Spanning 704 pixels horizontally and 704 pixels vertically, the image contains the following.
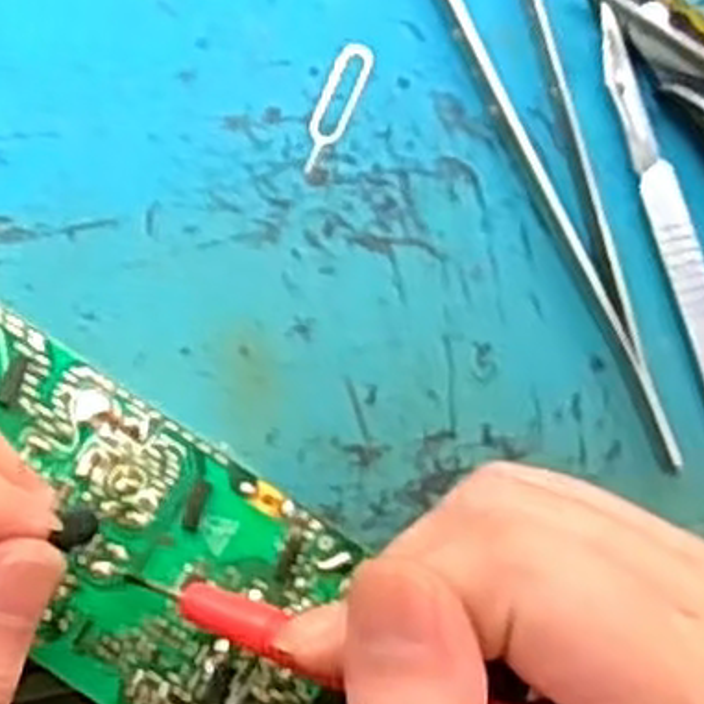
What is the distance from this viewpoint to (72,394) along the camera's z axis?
27.1 centimetres

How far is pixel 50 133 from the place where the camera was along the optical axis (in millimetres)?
307

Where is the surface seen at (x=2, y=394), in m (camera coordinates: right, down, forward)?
(-0.072, 0.009, 0.269)

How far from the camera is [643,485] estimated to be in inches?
12.13

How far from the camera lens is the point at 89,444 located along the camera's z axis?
270 mm

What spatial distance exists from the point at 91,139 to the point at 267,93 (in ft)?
0.138

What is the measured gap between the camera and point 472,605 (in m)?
0.216

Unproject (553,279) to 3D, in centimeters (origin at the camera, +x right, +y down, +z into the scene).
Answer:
(4.5, -1.6, 31.5)

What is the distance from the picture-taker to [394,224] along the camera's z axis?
0.313 m

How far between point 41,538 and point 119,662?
50 mm

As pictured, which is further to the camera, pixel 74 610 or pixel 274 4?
pixel 274 4

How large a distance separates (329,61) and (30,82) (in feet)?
0.229

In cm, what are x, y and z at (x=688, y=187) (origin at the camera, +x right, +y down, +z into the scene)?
(7.6, -3.7, 32.1)

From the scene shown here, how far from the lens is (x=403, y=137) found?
31.8 centimetres

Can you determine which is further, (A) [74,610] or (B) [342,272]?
(B) [342,272]

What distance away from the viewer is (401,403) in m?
0.305

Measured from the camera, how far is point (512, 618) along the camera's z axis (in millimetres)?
215

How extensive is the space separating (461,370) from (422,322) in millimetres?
14

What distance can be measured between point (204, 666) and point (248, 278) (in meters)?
0.091

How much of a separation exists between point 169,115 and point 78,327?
54mm
